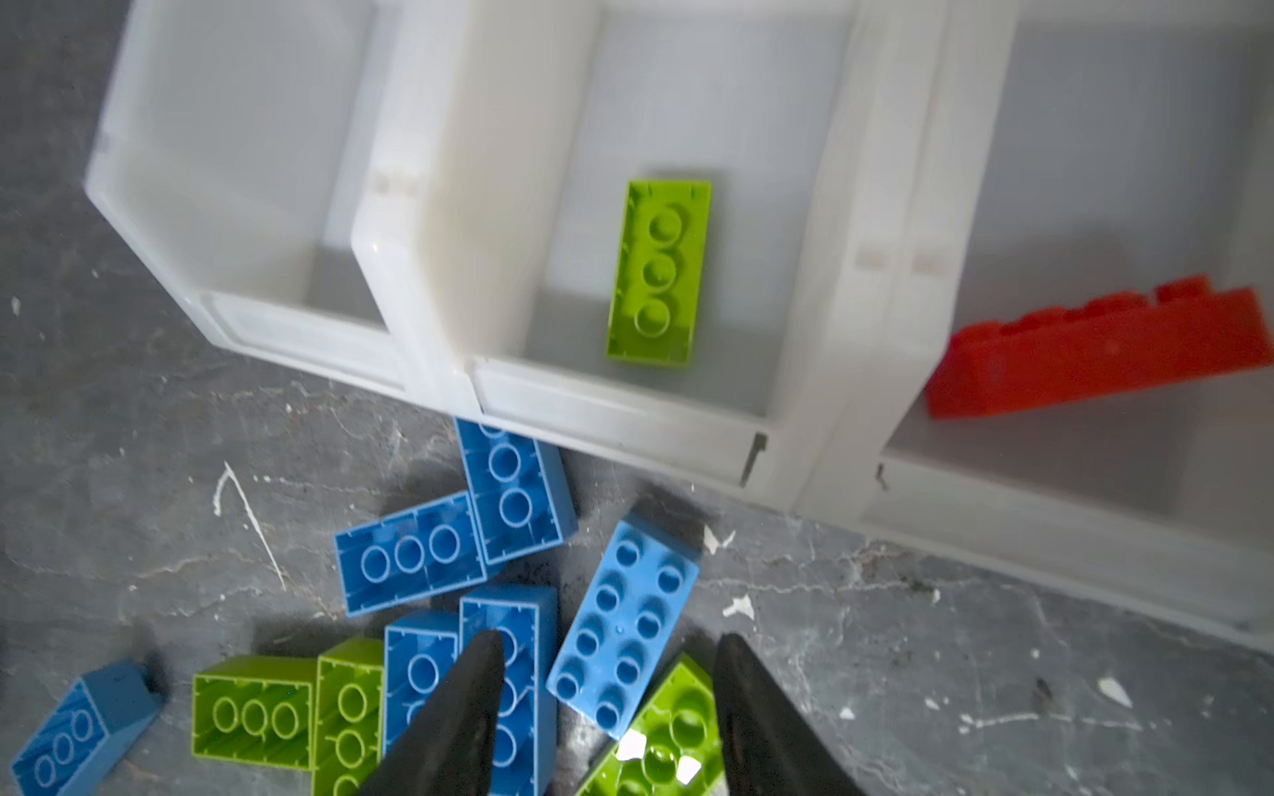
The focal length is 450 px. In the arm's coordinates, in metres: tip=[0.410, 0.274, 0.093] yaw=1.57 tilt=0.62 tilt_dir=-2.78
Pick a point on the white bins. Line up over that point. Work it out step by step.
White bins: pixel (426, 227)
Spot straight below the gripper: (648, 573)
Offset right in the picture ≈ -0.048 m
Offset up in the picture ≈ 0.094 m
Picture right, in the arm's axes = (cos(yaw), sin(yaw)) = (cos(1.57), sin(1.57)) = (0.001, 1.000)
Picture up, in the arm's axes = (-sin(yaw), cos(yaw)) = (-1.000, 0.001)
Move = offset right × picture right + offset up × picture up = -0.048 × (0.001, 1.000) + 0.094 × (-1.000, 0.001) = (-0.094, -0.048) m
Target = tip + move = (0.410, 0.274) + (-0.094, -0.048) = (0.316, 0.226) m
Length of the move = √((-0.094)² + (-0.048)²) = 0.106 m
Lined up before moving (within 0.02 m)? 0.106 ≥ 0.02, so no
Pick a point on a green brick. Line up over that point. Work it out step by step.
Green brick: pixel (659, 272)
Spot straight below the gripper: (648, 573)
Offset right in the picture ≈ 0.005 m
Offset up in the picture ≈ 0.101 m
Picture right, in the arm's axes = (cos(yaw), sin(yaw)) = (cos(1.57), sin(1.57)) = (0.001, 1.000)
Picture up, in the arm's axes = (-sin(yaw), cos(yaw)) = (-1.000, 0.001)
Move = offset right × picture right + offset up × picture up = 0.005 × (0.001, 1.000) + 0.101 × (-1.000, 0.001) = (-0.101, 0.005) m
Target = tip + move = (0.410, 0.274) + (-0.101, 0.005) = (0.309, 0.279) m
Length of the move = √((-0.101)² + 0.005²) = 0.101 m
Lined up before moving (within 0.02 m)? 0.101 ≥ 0.02, so no
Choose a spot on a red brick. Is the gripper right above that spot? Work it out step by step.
Red brick: pixel (1103, 352)
Spot straight below the gripper: (648, 573)
Offset right in the picture ≈ 0.121 m
Offset up in the picture ≈ 0.063 m
Picture right, in the arm's axes = (cos(yaw), sin(yaw)) = (cos(1.57), sin(1.57)) = (0.001, 1.000)
Picture up, in the arm's axes = (-sin(yaw), cos(yaw)) = (-1.000, 0.001)
Move = offset right × picture right + offset up × picture up = 0.121 × (0.001, 1.000) + 0.063 × (-1.000, 0.001) = (-0.063, 0.121) m
Target = tip + move = (0.410, 0.274) + (-0.063, 0.121) = (0.347, 0.395) m
Length of the move = √((-0.063)² + 0.121²) = 0.136 m
Lined up (within 0.02 m)? 0.136 ≥ 0.02, so no
